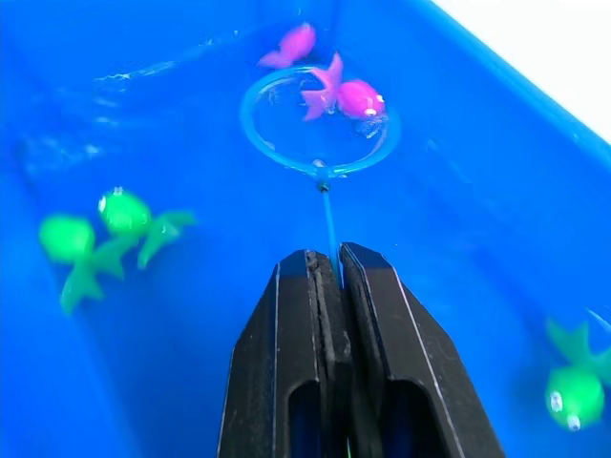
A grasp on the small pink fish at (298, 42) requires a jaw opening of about 0.6 in.
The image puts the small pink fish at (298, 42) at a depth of 7.8 in.
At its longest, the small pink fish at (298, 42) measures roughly 1.1 in.
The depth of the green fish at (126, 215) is 5.6 in.
